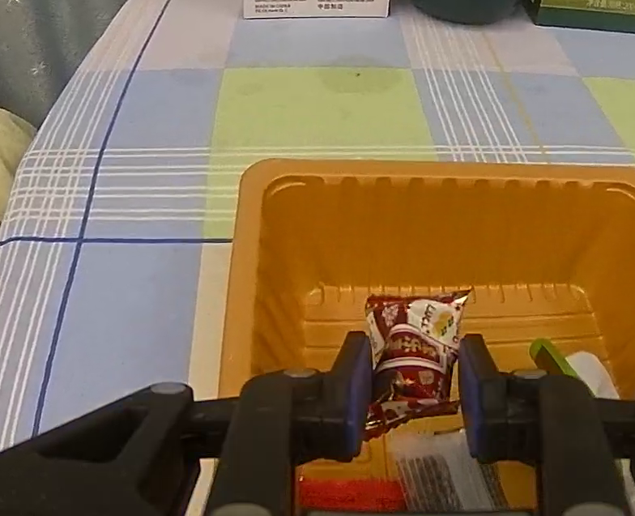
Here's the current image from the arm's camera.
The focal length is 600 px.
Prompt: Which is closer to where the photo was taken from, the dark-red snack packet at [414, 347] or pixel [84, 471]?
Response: It's pixel [84, 471].

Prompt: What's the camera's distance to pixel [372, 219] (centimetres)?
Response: Looks like 29.7 centimetres.

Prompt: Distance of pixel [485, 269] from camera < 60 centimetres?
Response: yes

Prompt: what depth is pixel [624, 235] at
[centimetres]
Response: Estimated at 28.9 centimetres.

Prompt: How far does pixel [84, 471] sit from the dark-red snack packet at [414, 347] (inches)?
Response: About 4.0 inches apart.

